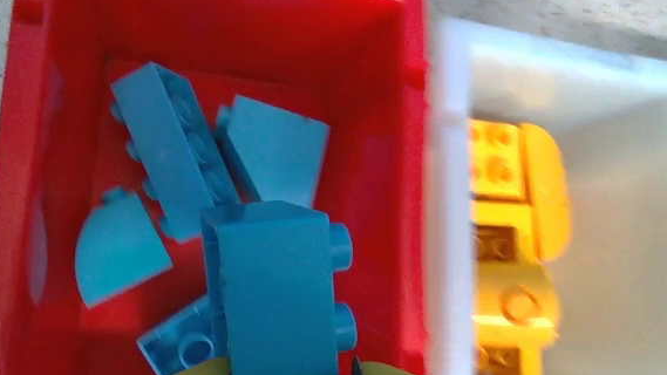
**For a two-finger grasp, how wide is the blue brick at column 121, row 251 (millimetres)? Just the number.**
28

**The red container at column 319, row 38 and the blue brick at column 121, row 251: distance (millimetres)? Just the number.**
105

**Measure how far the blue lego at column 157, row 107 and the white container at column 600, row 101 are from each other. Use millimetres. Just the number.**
177

